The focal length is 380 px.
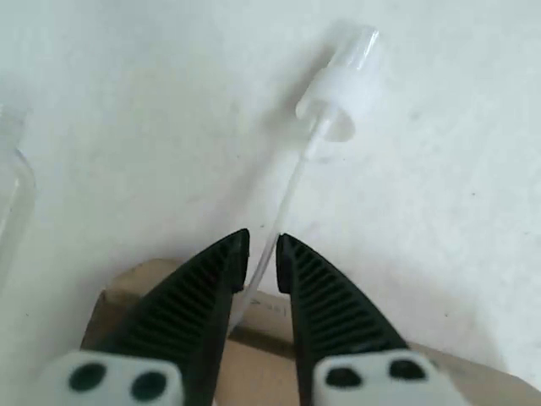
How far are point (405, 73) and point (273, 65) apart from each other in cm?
5.8

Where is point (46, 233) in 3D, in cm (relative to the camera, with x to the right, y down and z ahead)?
(-10.5, 1.3, 17.3)

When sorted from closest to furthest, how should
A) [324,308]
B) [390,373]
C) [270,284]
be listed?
[390,373]
[324,308]
[270,284]

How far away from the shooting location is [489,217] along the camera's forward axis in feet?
0.549

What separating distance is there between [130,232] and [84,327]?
0.048m

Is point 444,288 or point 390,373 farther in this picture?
point 444,288

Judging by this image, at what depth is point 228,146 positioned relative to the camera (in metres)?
0.171

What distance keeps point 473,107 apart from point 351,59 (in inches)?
2.27

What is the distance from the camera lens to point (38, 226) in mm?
173

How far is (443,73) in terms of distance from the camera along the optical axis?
169 millimetres

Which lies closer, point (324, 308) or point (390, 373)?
point (390, 373)

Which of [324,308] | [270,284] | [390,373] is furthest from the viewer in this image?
[270,284]

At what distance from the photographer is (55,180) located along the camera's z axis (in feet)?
0.569

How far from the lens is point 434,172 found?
0.168m

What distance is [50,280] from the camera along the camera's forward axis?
17.3 cm

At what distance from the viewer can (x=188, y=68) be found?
0.564 ft

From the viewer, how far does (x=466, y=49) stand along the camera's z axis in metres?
0.168

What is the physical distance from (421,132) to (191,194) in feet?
0.347

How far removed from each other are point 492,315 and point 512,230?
0.038 meters

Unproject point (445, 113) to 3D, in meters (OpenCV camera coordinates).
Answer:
(0.073, -0.039, 0.168)

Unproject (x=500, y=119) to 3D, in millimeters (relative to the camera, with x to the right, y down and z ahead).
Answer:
(97, -37, 168)

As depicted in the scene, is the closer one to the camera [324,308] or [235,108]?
[324,308]

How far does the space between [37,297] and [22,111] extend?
0.085 m
